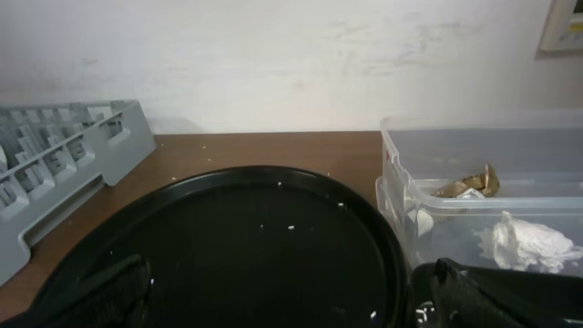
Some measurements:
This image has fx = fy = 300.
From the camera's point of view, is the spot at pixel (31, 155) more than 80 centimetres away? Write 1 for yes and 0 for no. 0
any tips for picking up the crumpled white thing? Come in from above through the open top of the clear bin and pinch it lightly, since it looks soft and could tear.
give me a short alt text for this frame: A round black tray on a brown tabletop, with a grey rack on one side and a clear plastic bin on the other.
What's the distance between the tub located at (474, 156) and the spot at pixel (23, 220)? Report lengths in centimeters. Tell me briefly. 58.3 centimetres or so.
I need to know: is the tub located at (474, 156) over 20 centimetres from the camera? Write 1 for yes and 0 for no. 1
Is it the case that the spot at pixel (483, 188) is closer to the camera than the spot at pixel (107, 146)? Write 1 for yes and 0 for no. 1
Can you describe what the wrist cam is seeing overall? A brown table against a scuffed white wall, with a big round black tray in the middle that has a few small specks on it. On the left is a grey slotted rack, and on the right is a clear plastic container holding a crumpled white tissue or paper and a crinkled brownish-gold piece. Dark gripper parts show along the bottom edge.
